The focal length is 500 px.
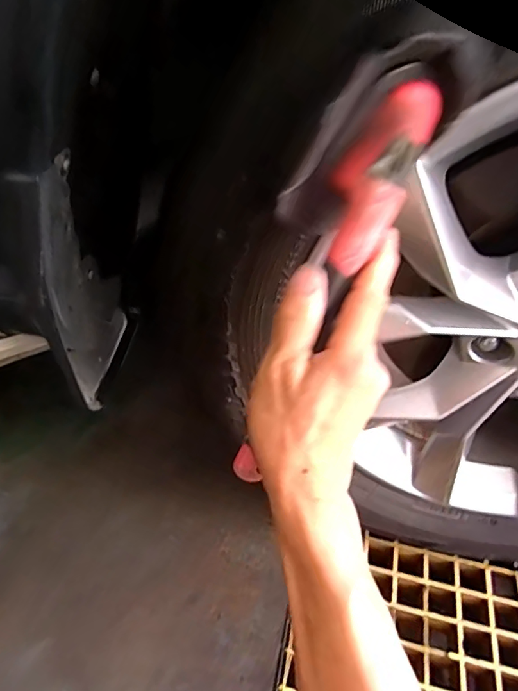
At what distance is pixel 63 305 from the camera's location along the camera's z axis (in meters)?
0.447

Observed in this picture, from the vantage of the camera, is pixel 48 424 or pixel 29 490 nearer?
pixel 29 490

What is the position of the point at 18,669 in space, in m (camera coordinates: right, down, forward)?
(-0.262, 0.353, 0.543)

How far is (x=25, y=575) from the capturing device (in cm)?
60.9

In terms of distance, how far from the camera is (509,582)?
2.027 ft

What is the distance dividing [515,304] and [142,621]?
1.699 feet

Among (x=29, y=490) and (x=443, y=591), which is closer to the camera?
(x=443, y=591)

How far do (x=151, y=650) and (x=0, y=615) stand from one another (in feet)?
0.607

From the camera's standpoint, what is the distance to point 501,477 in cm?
55.7

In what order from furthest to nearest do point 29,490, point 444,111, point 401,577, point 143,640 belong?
point 29,490 > point 401,577 > point 143,640 > point 444,111

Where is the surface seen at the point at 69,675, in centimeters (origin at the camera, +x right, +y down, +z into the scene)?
(-20.6, 35.9, 54.1)

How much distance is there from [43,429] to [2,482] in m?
0.096

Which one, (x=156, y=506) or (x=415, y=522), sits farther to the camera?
(x=156, y=506)

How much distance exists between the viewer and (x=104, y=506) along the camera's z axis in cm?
67.0

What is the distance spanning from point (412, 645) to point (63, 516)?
46.1cm

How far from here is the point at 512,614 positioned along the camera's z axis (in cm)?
58.9

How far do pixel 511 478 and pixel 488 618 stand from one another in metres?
0.178

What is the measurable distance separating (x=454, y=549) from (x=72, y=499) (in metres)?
0.493

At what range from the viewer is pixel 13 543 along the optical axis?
0.635 metres

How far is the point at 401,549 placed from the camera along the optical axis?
64.9 cm

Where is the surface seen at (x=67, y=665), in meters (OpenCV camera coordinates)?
(-0.210, 0.351, 0.548)

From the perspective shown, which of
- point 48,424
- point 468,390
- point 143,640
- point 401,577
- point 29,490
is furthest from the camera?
point 48,424

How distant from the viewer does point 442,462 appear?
51.9 cm
